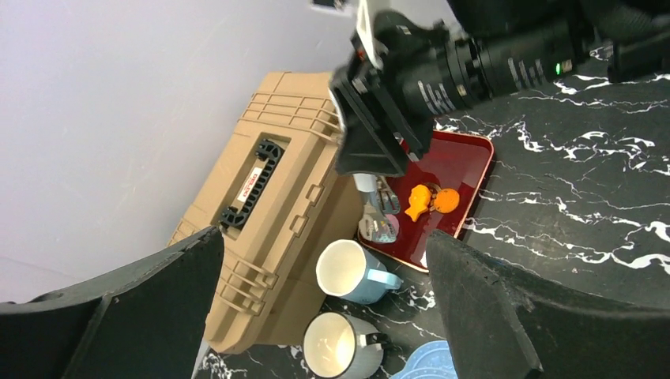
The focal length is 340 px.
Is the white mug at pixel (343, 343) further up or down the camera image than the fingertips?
down

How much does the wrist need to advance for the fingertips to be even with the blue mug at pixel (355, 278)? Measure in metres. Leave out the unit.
0.131

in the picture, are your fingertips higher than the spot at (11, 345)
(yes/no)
yes

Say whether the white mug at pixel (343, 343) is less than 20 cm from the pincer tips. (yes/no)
no

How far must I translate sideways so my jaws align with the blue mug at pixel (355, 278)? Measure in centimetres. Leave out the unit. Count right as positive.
+3.9

